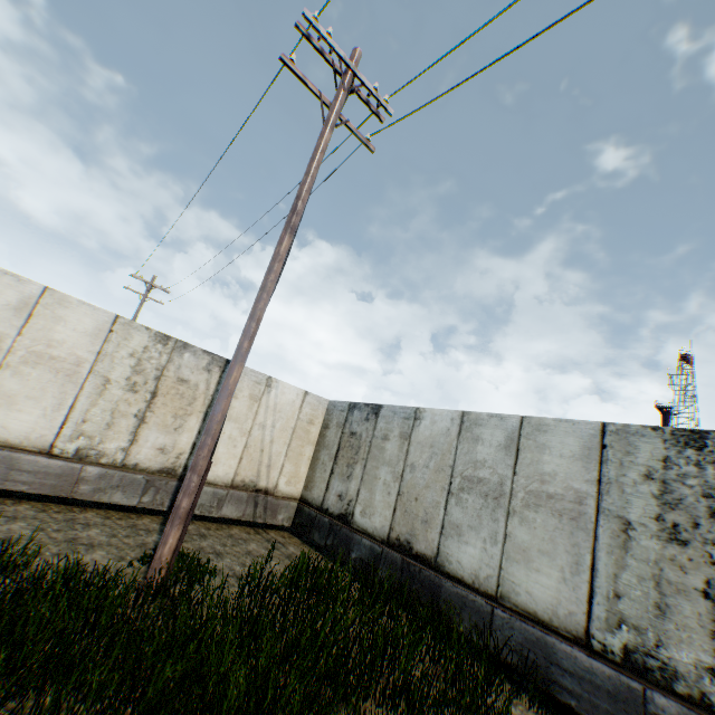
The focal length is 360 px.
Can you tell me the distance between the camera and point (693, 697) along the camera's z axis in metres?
3.79

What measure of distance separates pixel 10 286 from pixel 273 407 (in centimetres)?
577

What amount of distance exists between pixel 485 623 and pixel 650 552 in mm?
2559

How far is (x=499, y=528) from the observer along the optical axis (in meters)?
5.85

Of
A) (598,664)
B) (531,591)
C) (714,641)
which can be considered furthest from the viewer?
(531,591)

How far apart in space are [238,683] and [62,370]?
665 cm

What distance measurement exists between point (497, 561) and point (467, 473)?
1.47 m

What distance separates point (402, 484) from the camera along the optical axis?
764 centimetres

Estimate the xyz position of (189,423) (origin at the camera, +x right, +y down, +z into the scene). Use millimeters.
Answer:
(-3917, 1549, 8328)

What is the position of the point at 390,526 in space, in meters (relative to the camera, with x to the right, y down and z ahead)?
(0.69, 3.53, 7.45)

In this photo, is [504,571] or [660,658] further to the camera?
[504,571]

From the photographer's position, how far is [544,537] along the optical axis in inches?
210

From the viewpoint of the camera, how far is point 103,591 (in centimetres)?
367

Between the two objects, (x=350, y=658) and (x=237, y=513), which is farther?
(x=237, y=513)

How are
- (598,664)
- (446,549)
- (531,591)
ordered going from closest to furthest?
(598,664), (531,591), (446,549)

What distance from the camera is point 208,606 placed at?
4285 mm

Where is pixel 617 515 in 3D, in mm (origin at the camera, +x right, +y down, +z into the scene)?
(3505, 2133, 4824)

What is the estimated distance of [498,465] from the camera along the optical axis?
20.6 feet

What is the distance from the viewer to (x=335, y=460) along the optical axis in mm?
9547

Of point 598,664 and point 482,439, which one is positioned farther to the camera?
point 482,439

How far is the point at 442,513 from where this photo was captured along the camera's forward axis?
6.70 metres

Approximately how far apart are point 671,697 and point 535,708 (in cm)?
151

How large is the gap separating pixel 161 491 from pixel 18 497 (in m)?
2.35
